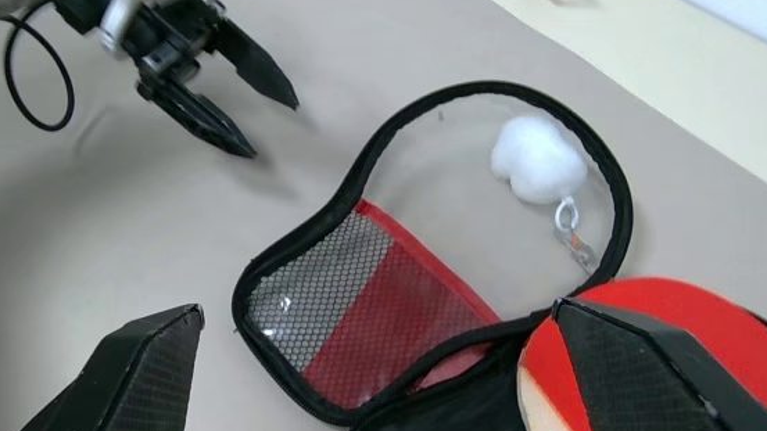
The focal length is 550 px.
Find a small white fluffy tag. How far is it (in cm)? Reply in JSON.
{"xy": [531, 155], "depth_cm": 36.1}
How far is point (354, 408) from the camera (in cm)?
29.3
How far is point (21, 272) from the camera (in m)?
0.349
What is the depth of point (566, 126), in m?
0.391
